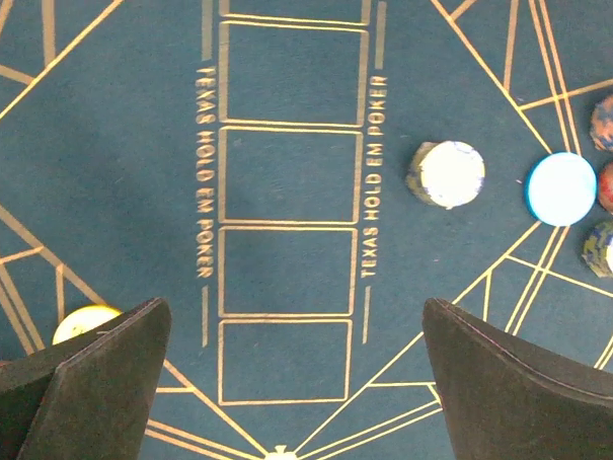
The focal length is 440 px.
**Question:** If the yellow disc at x=83, y=318 were exchanged with the blue disc at x=560, y=181, would the yellow disc at x=83, y=318 have to travel leftward in the camera's view?
(a) no
(b) yes
**Answer:** a

**Question:** From the camera's view, which side of the yellow disc at x=83, y=318 should I push, right or left, to slide it away from the blue disc at x=560, y=181?
(a) left
(b) right
**Answer:** b

